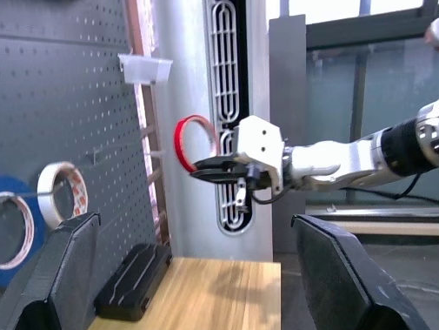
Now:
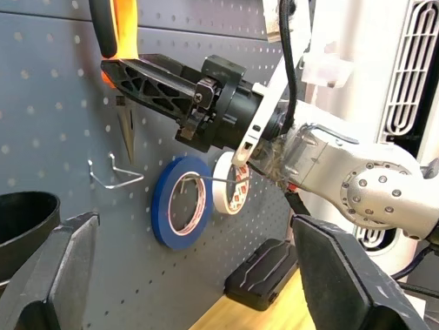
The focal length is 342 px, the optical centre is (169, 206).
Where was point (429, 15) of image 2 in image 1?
[224, 14]
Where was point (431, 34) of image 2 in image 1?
[231, 31]
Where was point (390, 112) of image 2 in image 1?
[218, 102]
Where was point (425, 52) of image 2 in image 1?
[231, 47]
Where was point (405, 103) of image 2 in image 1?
[228, 92]
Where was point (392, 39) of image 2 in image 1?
[201, 37]
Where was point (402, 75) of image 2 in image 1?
[219, 68]
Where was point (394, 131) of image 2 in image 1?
[226, 119]
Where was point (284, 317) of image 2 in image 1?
[160, 320]
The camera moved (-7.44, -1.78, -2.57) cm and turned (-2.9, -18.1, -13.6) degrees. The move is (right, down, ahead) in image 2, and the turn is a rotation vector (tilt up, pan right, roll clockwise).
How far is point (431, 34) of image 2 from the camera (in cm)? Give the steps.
Same point in image 1: (231, 31)
Lens distortion: too large to triangulate
Depth ≈ 72.2 cm
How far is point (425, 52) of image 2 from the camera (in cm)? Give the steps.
Same point in image 1: (231, 47)
Lens distortion: too large to triangulate
Depth ≈ 73.6 cm
